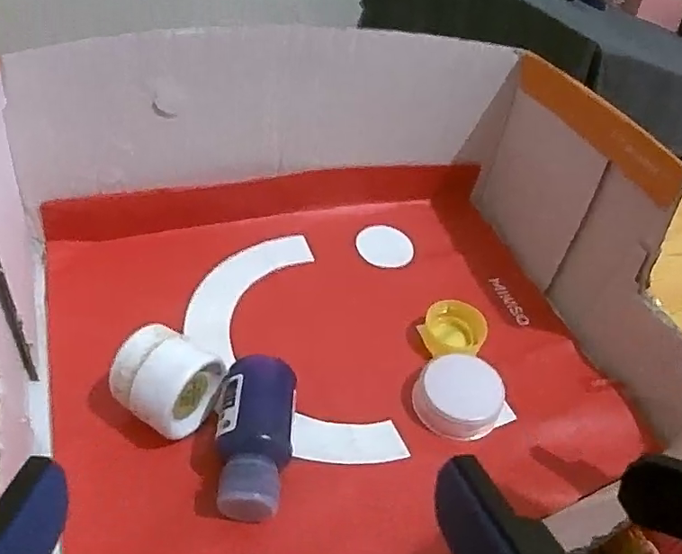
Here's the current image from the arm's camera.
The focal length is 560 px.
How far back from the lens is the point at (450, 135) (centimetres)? 32.7 cm
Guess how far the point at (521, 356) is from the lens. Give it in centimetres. 27.2 cm
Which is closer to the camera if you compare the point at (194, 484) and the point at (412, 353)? The point at (194, 484)
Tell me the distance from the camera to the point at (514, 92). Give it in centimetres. 31.8 cm
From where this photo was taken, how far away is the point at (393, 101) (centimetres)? 29.8 cm
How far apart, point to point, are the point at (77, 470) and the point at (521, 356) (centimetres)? 21.6 cm
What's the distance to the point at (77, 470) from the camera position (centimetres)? 18.8 cm
